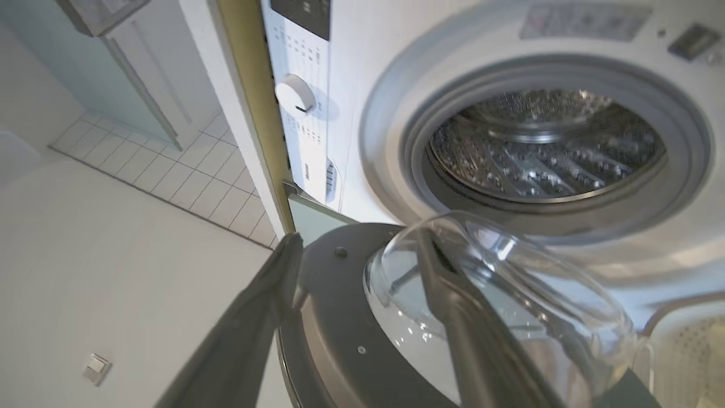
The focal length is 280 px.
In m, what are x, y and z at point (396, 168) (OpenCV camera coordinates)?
(0.056, -0.059, 0.450)

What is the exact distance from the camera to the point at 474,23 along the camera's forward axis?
8.94 inches

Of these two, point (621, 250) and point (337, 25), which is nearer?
point (337, 25)

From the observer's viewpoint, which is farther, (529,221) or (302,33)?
(529,221)

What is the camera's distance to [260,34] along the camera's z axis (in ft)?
1.153

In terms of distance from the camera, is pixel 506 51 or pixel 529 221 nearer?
pixel 506 51

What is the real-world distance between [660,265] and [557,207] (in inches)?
6.09

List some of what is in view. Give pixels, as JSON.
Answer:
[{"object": "drum", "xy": [543, 147]}]

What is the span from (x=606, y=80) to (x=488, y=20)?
0.113 metres

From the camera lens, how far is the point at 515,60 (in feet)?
0.801

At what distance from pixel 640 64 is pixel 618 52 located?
0.068ft

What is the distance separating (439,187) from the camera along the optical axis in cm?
45.6

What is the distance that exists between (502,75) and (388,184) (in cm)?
26.3

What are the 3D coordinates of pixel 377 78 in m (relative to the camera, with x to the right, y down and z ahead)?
(0.018, -0.141, 0.309)

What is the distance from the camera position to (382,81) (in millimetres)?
309

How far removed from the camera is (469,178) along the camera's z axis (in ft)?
1.564

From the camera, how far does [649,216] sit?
333 mm

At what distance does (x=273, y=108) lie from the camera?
1.454 feet
